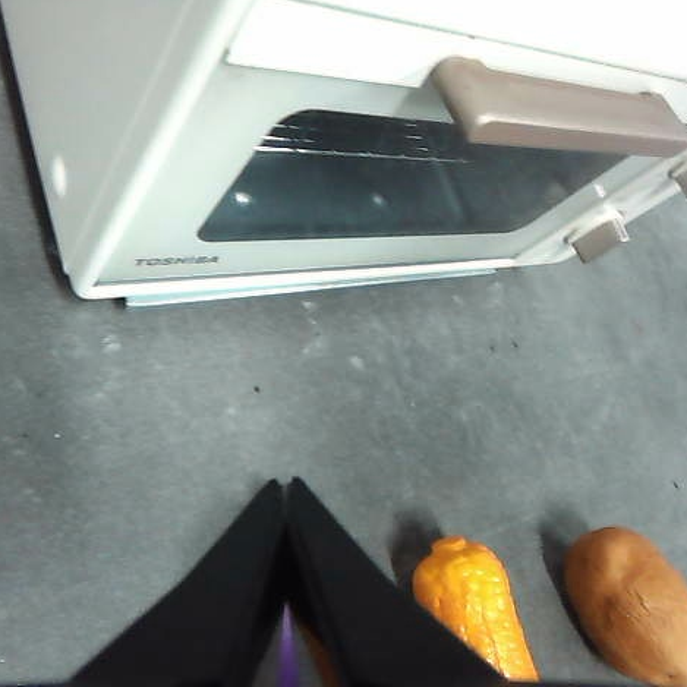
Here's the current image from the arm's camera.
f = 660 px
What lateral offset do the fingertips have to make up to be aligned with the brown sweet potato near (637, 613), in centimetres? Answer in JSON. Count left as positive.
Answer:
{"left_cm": -18.7}
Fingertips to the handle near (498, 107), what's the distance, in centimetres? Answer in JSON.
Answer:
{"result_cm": 15.5}
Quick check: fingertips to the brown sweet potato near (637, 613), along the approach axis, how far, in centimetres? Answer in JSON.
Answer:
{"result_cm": 17.9}
